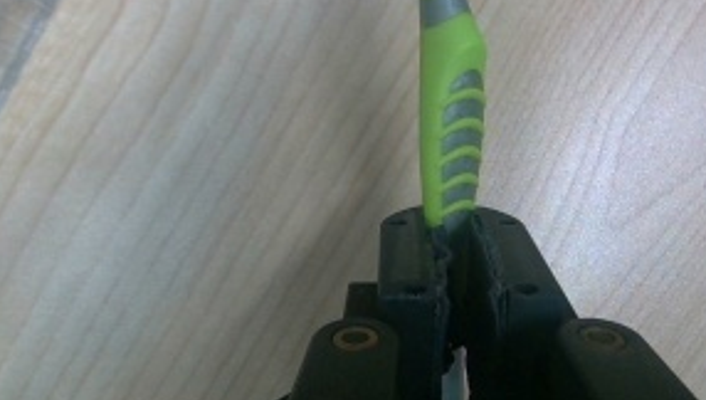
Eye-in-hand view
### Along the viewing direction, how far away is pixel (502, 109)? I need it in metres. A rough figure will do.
0.13 metres

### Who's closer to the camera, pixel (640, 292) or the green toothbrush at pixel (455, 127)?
the green toothbrush at pixel (455, 127)

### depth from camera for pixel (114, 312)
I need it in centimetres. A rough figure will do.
13 centimetres

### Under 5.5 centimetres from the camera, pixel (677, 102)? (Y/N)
N

